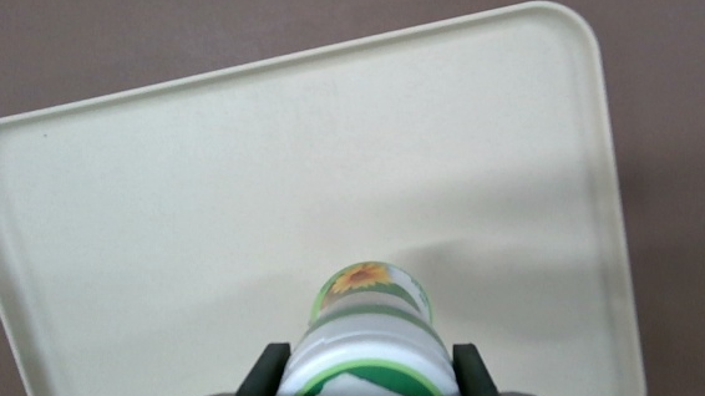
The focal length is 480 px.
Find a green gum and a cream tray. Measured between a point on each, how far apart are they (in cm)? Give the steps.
Green gum: pixel (368, 386), depth ≈ 12.5 cm
Cream tray: pixel (373, 145), depth ≈ 28.5 cm
Offset in the image plane ≈ 8.0 cm
Depth offset = 28.5 − 12.5 = 16.0 cm
Distance = √(offset in the image plane² + depth offset²) = √(8.0² + 16.0²) = 17.9 cm
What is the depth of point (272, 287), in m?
0.30
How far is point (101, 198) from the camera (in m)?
0.29
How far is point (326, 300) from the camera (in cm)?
19.0
